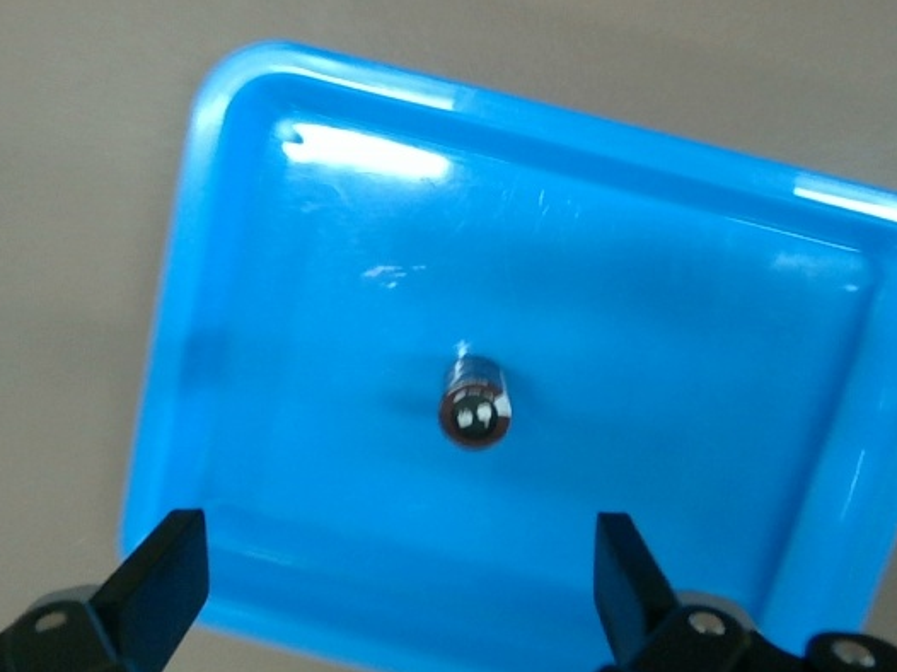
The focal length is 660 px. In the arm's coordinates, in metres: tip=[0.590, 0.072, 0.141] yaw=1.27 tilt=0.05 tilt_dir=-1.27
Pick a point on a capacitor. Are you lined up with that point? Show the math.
Capacitor: pixel (474, 403)
Spot straight below the gripper: (434, 394)
Error right in the picture: about 0.019 m
Error up in the picture: about 0.008 m
Picture right, in the arm's axes = (cos(yaw), sin(yaw)) = (cos(1.27), sin(1.27)) = (0.296, 0.955)
Picture up, in the arm's axes = (-sin(yaw), cos(yaw)) = (-0.955, 0.296)
Move = error right * picture right + error up * picture up = 0.019 * (0.296, 0.955) + 0.008 * (-0.955, 0.296) = (-0.002, 0.021) m
Goal = tip + move = (0.590, 0.072) + (-0.002, 0.021) = (0.588, 0.093) m
Distance to move = sqrt((-0.002)^2 + 0.021^2) = 0.021 m
Lined up (within 0.02 m)? 0.021 >= 0.02, so no
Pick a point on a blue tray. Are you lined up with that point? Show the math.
Blue tray: pixel (232, 108)
Spot straight below the gripper: (434, 394)
Error right in the picture: about -0.079 m
Error up in the picture: about 0.129 m
Picture right, in the arm's axes = (cos(yaw), sin(yaw)) = (cos(1.27), sin(1.27)) = (0.296, 0.955)
Picture up, in the arm's axes = (-sin(yaw), cos(yaw)) = (-0.955, 0.296)
Move = error right * picture right + error up * picture up = -0.079 * (0.296, 0.955) + 0.129 * (-0.955, 0.296) = (-0.147, -0.037) m
Goal = tip + move = (0.590, 0.072) + (-0.147, -0.037) = (0.443, 0.035) m
Distance to move = sqrt((-0.147)^2 + (-0.037)^2) = 0.152 m
Lined up (within 0.02 m)? 0.152 >= 0.02, so no
